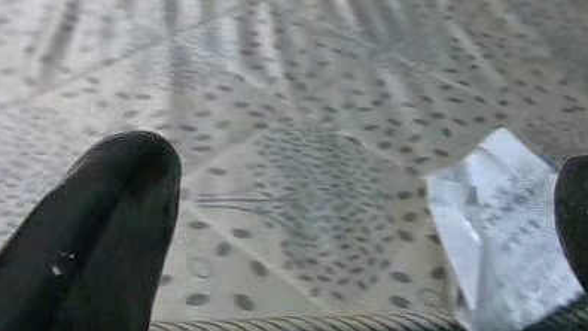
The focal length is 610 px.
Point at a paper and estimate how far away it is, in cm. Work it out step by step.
Position in the image: (489, 202)
Endpoints: (481, 142), (525, 326)
Apparent span = √((525 - 481)² + (326 - 142)²) = 189 px
Physical span ≈ 8.2 cm
Depth = focal length × physical span / apparent span = 610 × 8.2 / 189 = 26.5 cm
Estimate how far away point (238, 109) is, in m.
0.330
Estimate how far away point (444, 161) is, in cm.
32.1
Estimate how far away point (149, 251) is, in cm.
8.9
